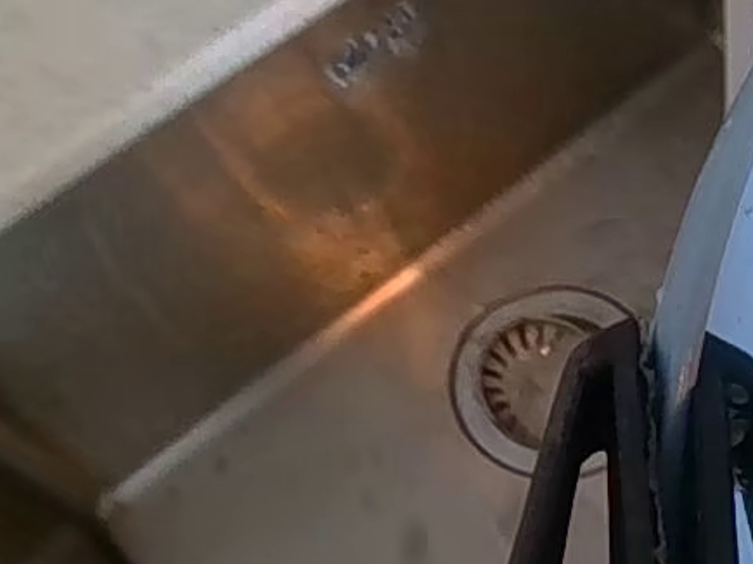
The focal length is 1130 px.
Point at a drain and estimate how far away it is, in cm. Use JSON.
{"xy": [527, 333], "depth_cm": 64.3}
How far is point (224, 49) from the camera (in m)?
0.456
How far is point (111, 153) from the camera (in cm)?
44.6
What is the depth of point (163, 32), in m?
0.457
